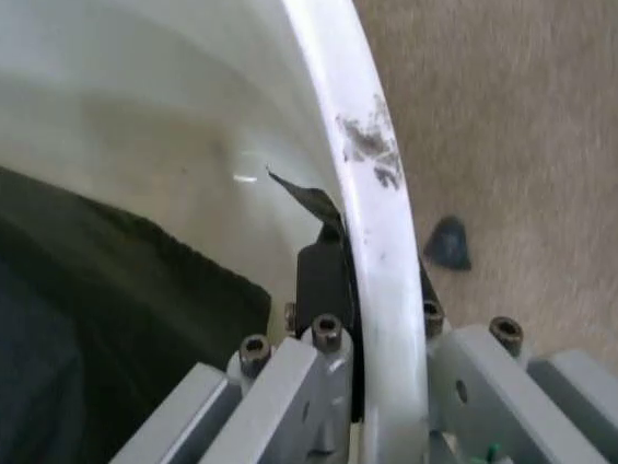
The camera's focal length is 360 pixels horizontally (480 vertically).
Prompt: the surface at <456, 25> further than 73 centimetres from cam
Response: no

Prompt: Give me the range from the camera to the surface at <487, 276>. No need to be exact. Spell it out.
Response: thirty-seven centimetres

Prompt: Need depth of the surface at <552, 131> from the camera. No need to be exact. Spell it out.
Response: thirty-five centimetres

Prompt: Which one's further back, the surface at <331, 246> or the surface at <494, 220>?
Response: the surface at <494, 220>

